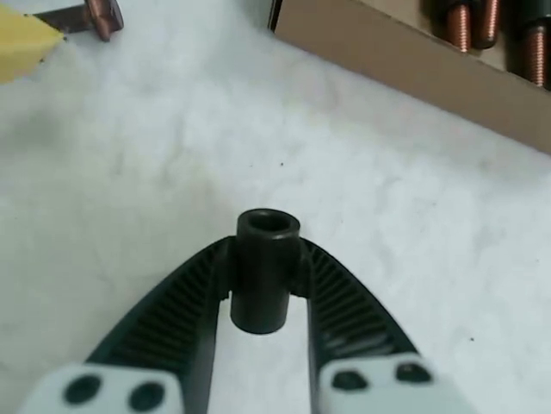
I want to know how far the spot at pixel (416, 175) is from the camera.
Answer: 184 millimetres
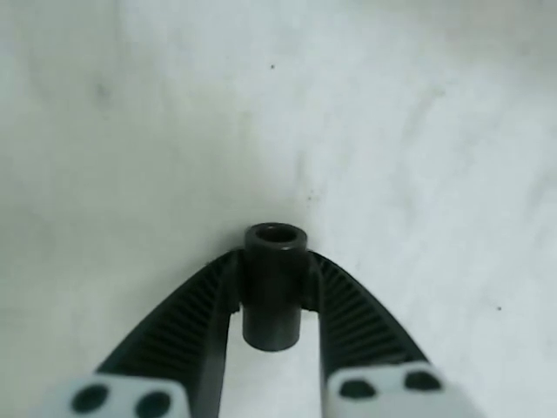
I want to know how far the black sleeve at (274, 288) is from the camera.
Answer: 119 millimetres
